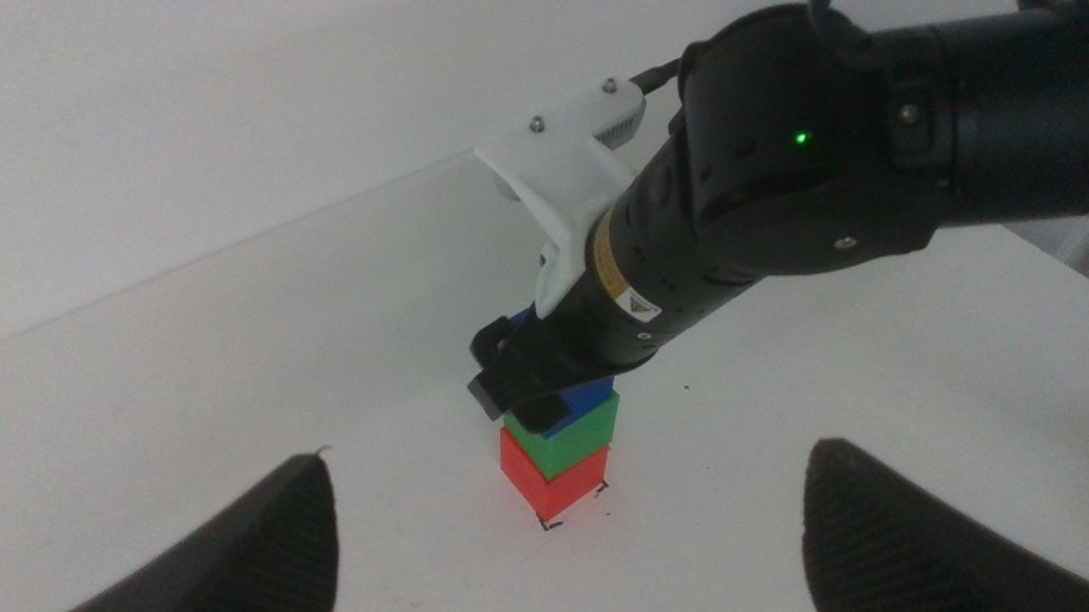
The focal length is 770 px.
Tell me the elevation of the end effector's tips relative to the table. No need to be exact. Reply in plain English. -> The drop is 37 centimetres.
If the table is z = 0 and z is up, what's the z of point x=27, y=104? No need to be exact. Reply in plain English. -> Its height is 18 centimetres.
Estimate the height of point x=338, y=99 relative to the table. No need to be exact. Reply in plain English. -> It's 10 centimetres up.
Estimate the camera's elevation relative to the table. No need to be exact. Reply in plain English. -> The camera is at 47 centimetres.
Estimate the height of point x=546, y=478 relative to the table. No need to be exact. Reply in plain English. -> Its height is 5 centimetres.
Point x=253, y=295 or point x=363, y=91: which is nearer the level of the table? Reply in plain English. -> It's point x=253, y=295.
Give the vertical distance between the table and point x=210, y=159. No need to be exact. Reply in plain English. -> It's 9 centimetres up.
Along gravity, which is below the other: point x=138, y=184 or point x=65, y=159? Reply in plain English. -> Point x=138, y=184 is lower.
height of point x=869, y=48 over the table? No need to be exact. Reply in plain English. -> Its height is 36 centimetres.
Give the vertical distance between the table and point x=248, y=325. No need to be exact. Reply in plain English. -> Its height is 0 centimetres.
